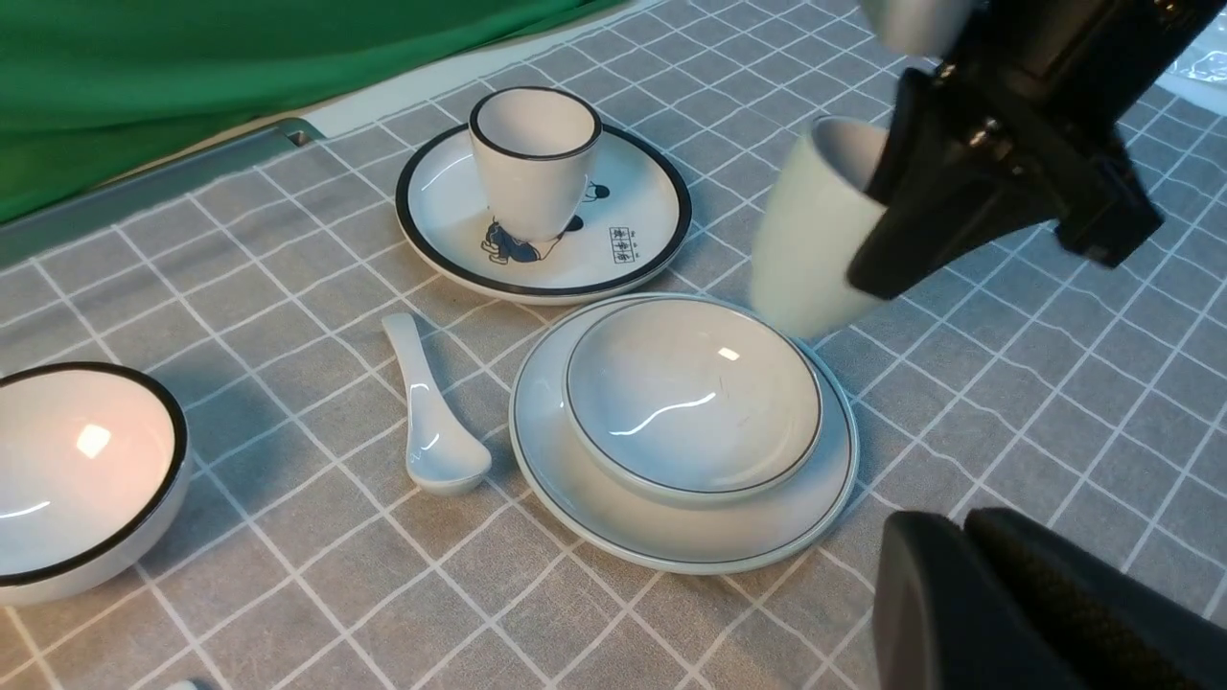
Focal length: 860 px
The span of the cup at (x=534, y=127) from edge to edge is 68 mm.
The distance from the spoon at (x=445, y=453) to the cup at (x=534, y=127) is 211 mm.
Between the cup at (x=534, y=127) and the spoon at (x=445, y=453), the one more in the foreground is the spoon.
